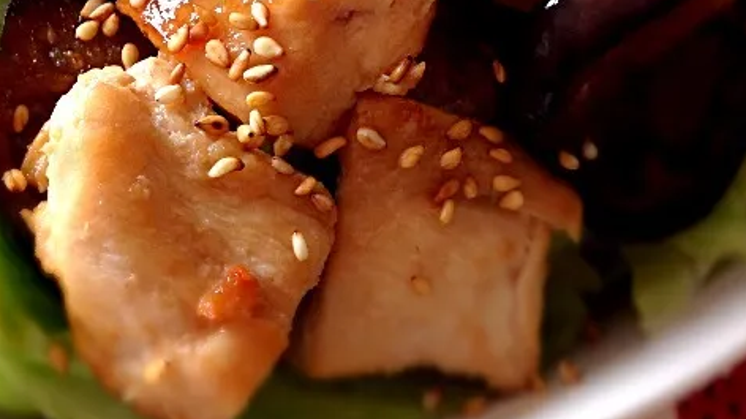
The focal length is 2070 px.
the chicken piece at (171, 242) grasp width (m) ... 0.033
